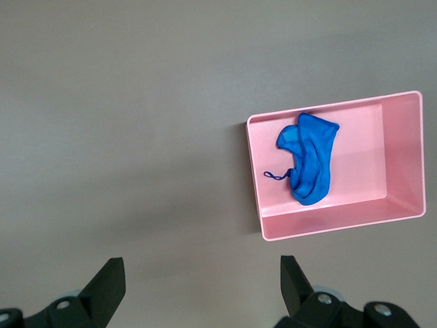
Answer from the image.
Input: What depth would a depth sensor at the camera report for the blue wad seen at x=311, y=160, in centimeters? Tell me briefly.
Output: 55.9 cm or so.
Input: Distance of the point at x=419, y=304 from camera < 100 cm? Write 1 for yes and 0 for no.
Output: 1
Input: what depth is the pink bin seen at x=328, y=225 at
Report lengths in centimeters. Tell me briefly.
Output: Approximately 53.0 cm.
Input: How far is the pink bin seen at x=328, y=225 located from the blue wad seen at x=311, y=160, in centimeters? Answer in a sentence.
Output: It's about 13.7 cm.
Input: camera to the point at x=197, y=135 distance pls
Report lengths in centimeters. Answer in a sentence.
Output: I'd say 57.1 cm.
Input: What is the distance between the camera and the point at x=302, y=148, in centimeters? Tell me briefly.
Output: Roughly 56.3 cm.
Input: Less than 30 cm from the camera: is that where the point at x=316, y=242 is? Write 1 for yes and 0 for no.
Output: 0
